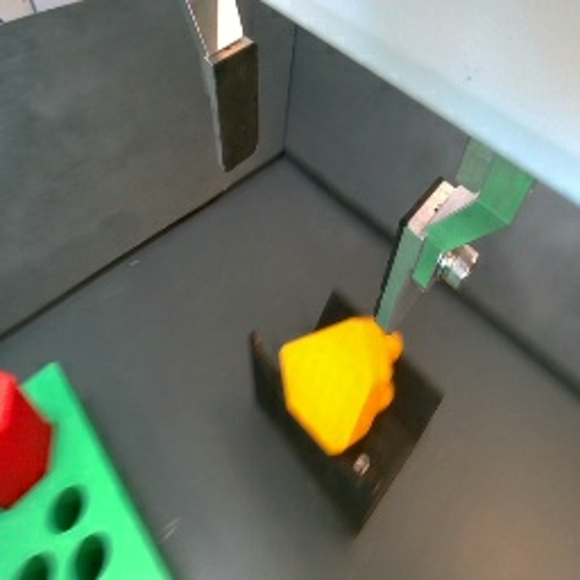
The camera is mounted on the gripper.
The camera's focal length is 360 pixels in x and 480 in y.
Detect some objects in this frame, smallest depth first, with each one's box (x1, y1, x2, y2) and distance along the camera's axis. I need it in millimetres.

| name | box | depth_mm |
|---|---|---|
| black metal bracket | [249, 292, 442, 532] | 224 |
| green perforated block | [0, 365, 172, 580] | 225 |
| yellow plastic object | [279, 317, 403, 455] | 229 |

